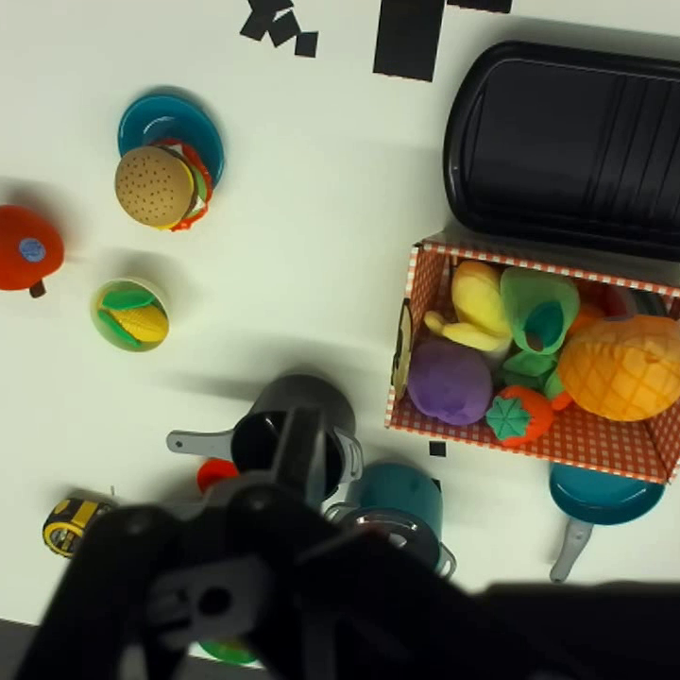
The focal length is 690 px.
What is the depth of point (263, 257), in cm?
66.4
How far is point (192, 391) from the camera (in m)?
0.76
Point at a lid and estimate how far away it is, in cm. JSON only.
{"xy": [615, 149], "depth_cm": 55.3}
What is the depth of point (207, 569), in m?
0.11
